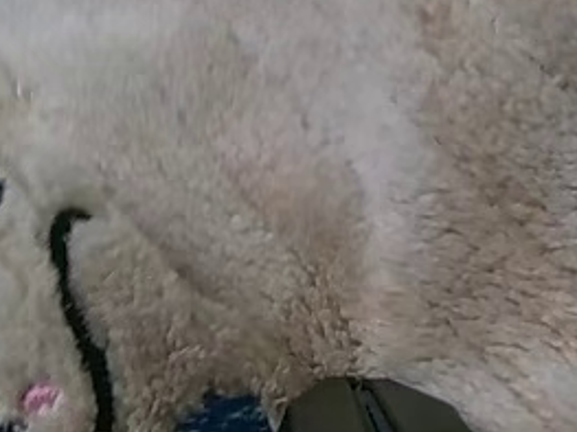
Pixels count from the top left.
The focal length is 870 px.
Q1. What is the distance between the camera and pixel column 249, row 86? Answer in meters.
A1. 0.106 meters

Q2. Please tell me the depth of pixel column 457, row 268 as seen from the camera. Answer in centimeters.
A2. 9.4 centimeters

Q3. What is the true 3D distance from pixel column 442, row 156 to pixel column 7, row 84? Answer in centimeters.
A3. 5.1 centimeters

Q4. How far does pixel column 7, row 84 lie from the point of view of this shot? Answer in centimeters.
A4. 10.2 centimeters

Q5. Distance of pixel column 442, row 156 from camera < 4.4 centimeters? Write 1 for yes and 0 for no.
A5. 0

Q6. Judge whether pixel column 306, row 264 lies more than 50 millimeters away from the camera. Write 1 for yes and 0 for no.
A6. 1

